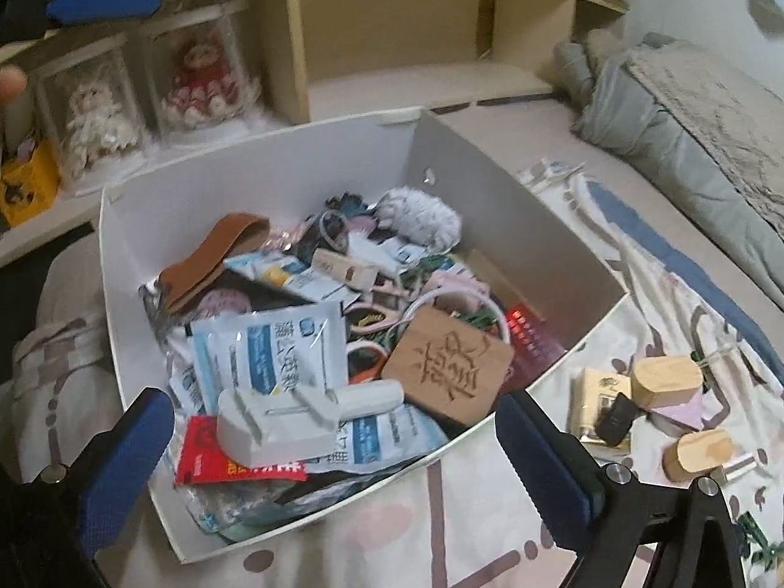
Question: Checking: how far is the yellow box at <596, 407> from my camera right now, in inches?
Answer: 9.4 in

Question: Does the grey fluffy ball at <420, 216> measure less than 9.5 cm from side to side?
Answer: Yes

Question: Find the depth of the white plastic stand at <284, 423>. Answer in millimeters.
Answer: 182 mm

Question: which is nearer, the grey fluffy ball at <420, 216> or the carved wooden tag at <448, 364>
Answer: The carved wooden tag

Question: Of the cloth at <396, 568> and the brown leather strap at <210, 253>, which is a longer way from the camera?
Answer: The brown leather strap

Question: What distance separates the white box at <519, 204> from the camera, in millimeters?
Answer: 280 mm

